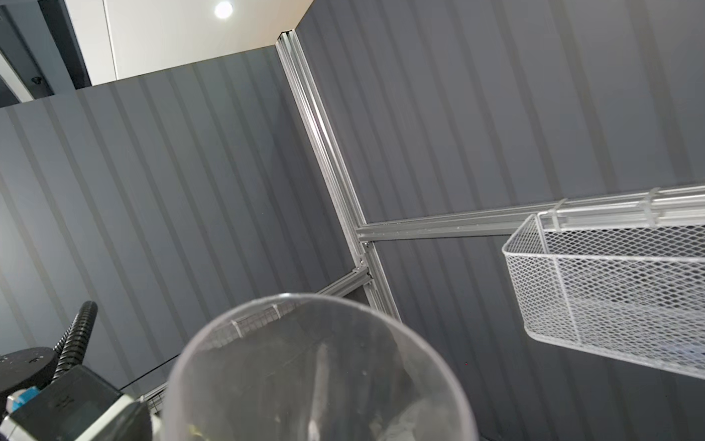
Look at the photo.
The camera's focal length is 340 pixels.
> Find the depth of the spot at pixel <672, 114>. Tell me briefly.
The camera is separated from the spot at pixel <672, 114> by 0.398 meters.
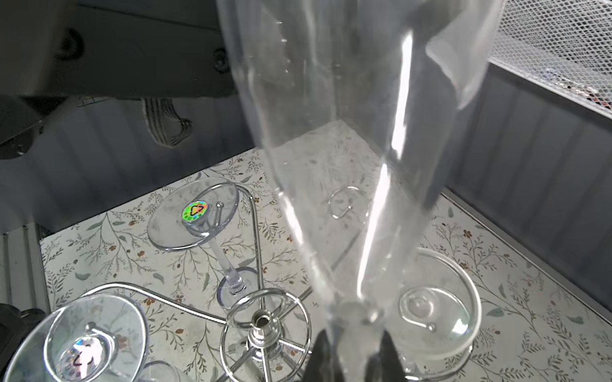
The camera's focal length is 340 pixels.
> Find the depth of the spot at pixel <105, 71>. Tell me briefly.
The camera is separated from the spot at pixel <105, 71> by 0.094 meters.
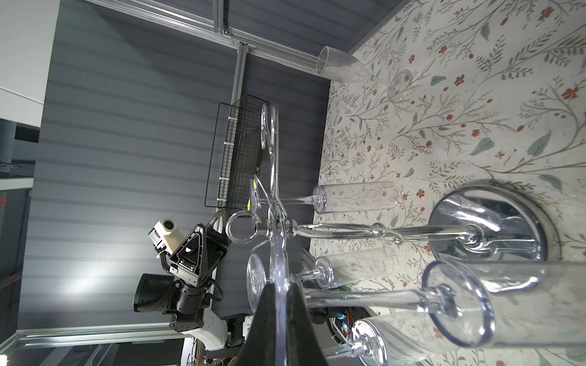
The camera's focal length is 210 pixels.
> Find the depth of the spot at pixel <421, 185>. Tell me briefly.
The camera is separated from the spot at pixel <421, 185> by 0.410 meters.
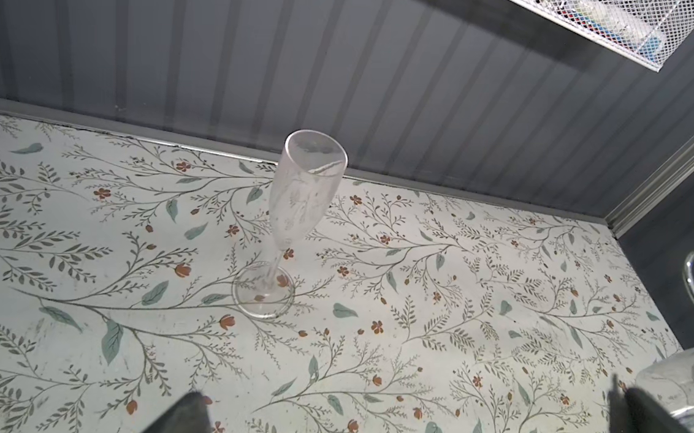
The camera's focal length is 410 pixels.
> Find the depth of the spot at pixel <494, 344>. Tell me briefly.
The camera is separated from the spot at pixel <494, 344> by 0.561 meters.
